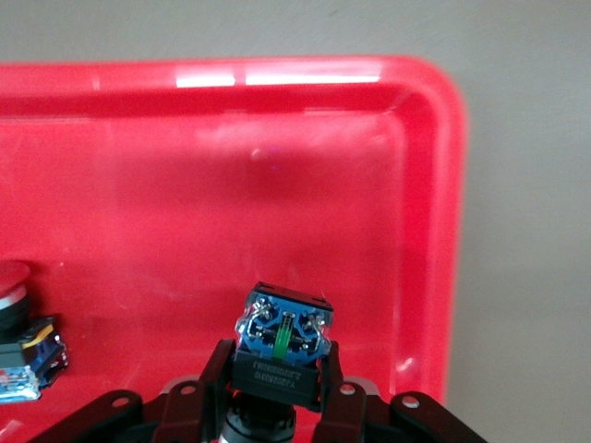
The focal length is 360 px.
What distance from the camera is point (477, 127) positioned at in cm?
20.9

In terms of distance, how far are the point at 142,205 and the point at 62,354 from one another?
0.365 ft

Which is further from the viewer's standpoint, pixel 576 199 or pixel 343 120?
pixel 576 199

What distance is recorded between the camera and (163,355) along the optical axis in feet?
0.764

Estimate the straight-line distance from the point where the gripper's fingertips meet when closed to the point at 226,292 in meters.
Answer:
0.072

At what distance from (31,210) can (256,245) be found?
131mm

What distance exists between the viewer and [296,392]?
0.131 meters

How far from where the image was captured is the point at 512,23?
0.642 feet

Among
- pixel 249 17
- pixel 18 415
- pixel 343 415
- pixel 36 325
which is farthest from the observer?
pixel 18 415

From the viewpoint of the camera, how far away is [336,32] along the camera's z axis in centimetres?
19.2

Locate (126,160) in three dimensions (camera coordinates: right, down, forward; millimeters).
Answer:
(-97, -37, 201)

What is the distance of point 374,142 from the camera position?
0.206m

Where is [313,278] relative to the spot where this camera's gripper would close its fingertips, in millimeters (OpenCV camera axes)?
(20, -29, 60)

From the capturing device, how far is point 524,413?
0.262 m

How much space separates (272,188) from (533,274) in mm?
180

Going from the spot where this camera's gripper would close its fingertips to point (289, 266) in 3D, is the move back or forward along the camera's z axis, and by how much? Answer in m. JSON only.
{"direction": "forward", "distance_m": 0.058}

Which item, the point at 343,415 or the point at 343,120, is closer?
the point at 343,415

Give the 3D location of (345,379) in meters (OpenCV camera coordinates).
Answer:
(0.017, 0.055, 0.128)

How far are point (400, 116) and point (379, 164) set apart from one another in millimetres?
29

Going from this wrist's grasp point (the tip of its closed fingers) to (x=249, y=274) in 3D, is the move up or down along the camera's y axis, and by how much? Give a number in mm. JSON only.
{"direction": "up", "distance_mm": 32}

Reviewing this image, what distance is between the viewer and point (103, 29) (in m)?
0.185

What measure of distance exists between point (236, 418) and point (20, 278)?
0.160 meters

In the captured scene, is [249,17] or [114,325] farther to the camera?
[114,325]

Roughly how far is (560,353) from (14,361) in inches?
13.65

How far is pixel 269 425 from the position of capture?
0.423ft

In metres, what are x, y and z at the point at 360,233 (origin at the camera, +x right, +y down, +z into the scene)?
(0.038, 0.005, 0.219)

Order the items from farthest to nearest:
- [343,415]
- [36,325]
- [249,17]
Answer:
[36,325], [249,17], [343,415]
